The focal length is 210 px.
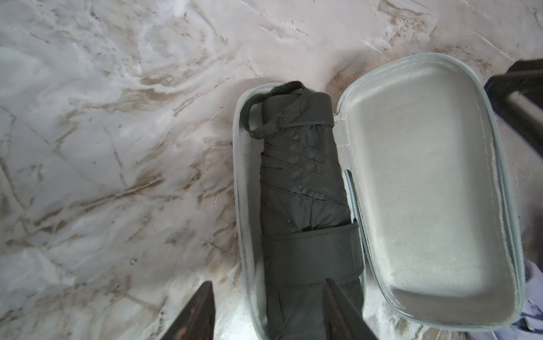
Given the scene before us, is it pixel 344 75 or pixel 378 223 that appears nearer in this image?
pixel 378 223

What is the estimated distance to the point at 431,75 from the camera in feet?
0.491

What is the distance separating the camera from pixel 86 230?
0.137 meters

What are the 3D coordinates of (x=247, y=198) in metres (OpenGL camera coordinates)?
(-0.019, -0.021, -0.161)

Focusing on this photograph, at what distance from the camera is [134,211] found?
0.145 metres

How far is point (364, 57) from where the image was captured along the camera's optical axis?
0.212 meters

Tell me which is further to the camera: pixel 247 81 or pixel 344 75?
pixel 344 75

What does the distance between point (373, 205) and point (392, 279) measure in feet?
0.183

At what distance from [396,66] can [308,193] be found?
11.1 cm

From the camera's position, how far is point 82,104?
0.148 m

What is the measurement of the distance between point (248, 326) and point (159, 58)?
20.0 cm

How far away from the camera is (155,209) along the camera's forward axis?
148 mm

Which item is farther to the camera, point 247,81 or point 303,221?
point 247,81

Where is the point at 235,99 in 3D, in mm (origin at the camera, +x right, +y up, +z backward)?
(-30, 54, -174)

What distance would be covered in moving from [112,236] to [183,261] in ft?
0.160

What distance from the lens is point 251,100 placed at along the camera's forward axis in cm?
15.4

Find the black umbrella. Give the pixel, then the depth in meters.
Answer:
(302, 177), 0.142 meters

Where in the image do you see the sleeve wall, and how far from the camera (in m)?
[241,203], 0.160 m

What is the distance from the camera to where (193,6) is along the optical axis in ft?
0.586
